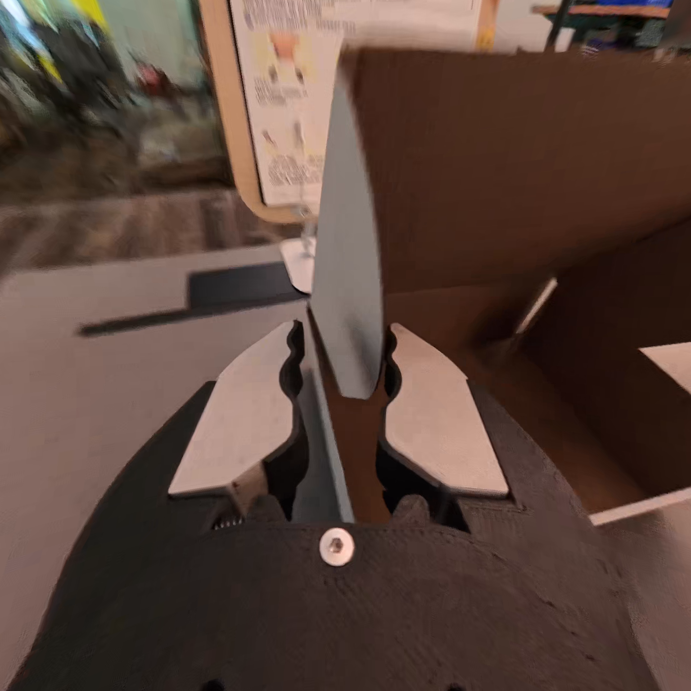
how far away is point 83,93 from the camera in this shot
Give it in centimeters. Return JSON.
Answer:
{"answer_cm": 321.0}
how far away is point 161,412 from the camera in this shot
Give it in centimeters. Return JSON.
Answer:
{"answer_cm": 32.5}
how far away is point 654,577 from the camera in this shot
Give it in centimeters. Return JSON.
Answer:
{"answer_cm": 24.6}
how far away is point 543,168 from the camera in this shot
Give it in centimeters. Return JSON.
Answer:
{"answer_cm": 16.0}
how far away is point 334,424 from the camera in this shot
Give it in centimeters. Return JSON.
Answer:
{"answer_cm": 32.1}
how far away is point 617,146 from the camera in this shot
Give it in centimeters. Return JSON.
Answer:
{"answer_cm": 15.4}
